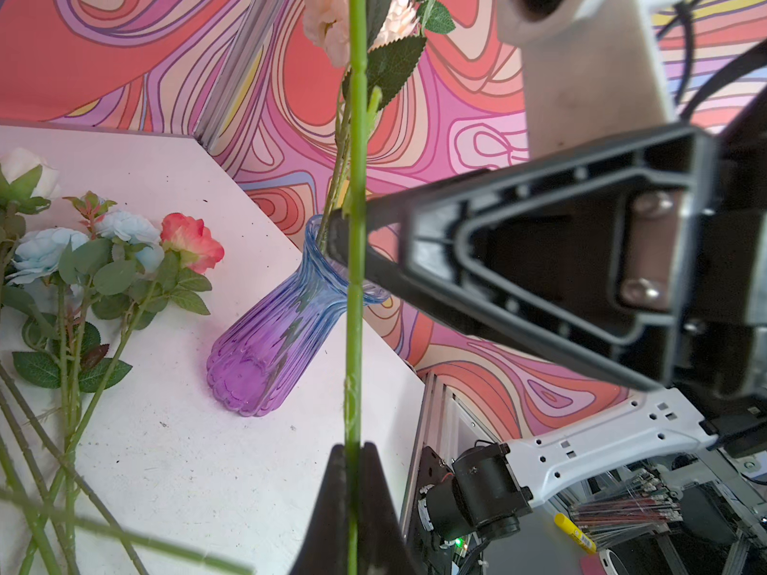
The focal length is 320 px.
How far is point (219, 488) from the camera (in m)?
0.31
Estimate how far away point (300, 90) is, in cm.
66.0
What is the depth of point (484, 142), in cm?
57.1
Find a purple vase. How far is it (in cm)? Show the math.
Location: (277, 338)
Edges: (260, 301), (320, 347)
Size in pixels = sqrt((320 - 260)**2 + (347 - 301)**2) = 76 px
Physical size ~ 7.7 cm
Distance from the camera = focal length * physical size / size in pixels = 320 * 7.7 / 76 = 32.4 cm
